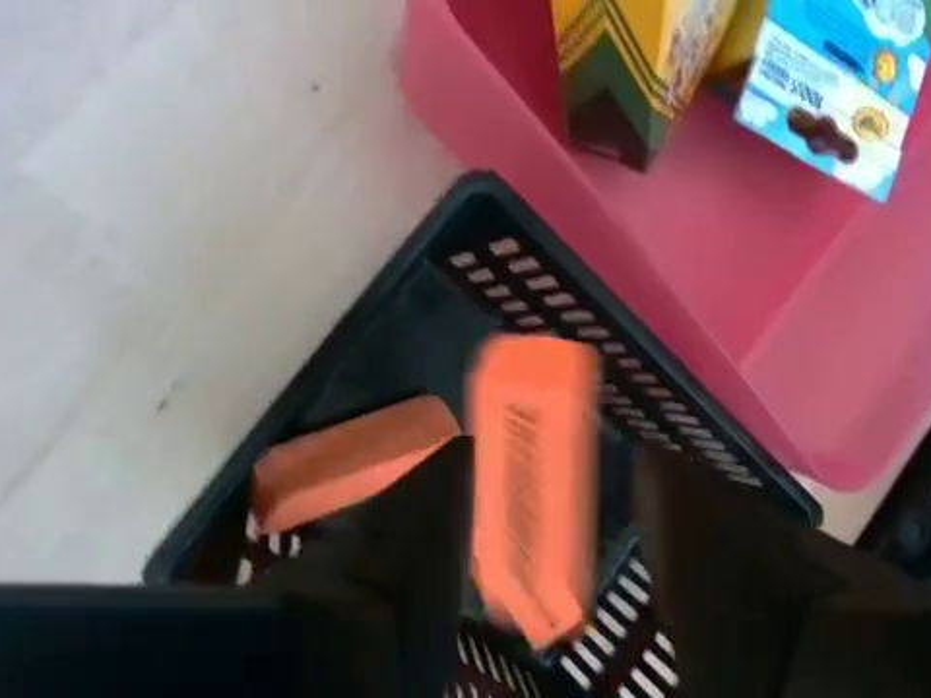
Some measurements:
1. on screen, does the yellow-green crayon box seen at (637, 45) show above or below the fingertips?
above
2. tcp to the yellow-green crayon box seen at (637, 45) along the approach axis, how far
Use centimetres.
5.5 centimetres
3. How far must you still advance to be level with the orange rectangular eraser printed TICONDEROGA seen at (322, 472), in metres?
0.049 metres
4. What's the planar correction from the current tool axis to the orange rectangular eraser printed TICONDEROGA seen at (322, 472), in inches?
2.2 inches left; 1.2 inches down
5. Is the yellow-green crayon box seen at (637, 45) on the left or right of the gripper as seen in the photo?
right
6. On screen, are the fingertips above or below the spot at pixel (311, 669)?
above
